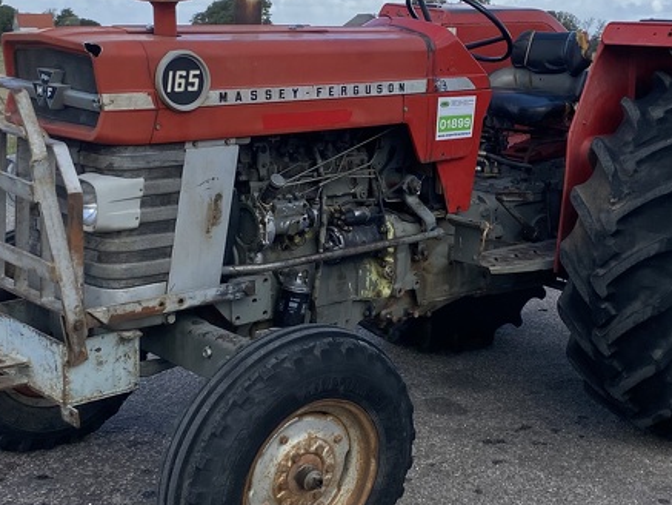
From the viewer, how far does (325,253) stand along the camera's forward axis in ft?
12.0

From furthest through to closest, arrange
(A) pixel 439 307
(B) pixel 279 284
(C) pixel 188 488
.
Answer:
1. (A) pixel 439 307
2. (B) pixel 279 284
3. (C) pixel 188 488

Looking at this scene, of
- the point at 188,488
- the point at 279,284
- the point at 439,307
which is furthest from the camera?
the point at 439,307

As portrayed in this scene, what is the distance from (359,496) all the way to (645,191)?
1403 mm

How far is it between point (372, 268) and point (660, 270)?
0.95 metres

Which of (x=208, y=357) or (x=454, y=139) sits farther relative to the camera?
(x=454, y=139)

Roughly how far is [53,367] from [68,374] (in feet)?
0.27

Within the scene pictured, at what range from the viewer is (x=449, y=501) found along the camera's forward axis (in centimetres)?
368

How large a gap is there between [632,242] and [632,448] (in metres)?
0.83

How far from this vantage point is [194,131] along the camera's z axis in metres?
3.22

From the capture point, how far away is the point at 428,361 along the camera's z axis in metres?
5.10

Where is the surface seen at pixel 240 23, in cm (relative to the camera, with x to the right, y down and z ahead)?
(-33, -81, 408)

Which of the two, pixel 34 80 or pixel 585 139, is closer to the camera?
pixel 34 80

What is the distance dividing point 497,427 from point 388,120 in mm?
1320

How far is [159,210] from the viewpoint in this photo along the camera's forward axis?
10.6 ft

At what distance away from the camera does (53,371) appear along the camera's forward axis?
334 centimetres

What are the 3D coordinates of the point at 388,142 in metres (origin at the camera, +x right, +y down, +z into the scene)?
(0.17, -0.37, 3.84)

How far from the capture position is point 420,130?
3787 mm

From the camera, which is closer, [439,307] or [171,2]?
[171,2]

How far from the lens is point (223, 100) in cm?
326

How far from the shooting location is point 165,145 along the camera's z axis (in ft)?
10.5

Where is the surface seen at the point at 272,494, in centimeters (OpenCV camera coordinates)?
(-16, 62, 307)

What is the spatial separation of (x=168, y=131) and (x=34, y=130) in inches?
13.9
